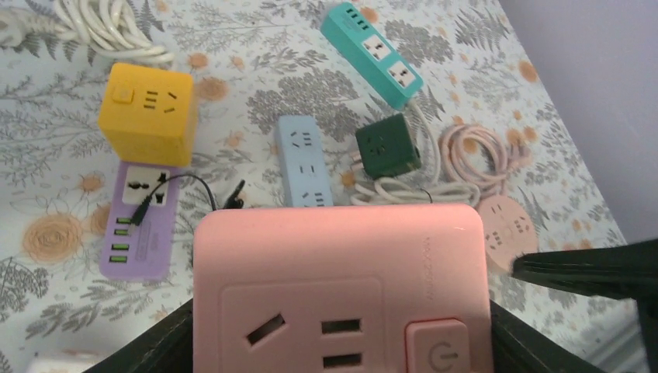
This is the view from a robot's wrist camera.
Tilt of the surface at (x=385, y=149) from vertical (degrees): 44
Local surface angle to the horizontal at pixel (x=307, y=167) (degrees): 1
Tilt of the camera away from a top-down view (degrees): 29
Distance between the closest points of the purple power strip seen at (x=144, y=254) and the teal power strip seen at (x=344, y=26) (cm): 27.2
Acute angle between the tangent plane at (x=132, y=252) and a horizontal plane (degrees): 2
